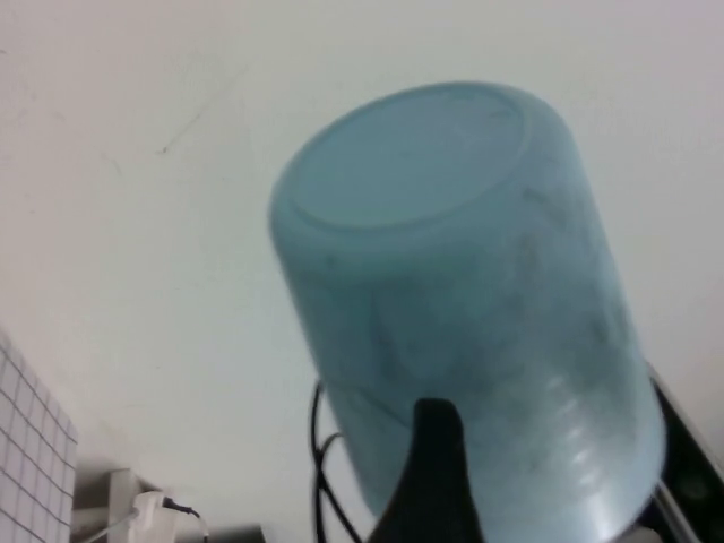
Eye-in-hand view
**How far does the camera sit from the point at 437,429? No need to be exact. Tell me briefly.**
Along the camera's viewing axis, the point at 437,429 is 11 cm out.

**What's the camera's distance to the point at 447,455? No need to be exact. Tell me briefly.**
The estimated depth of the point at 447,455 from the camera is 10 cm.

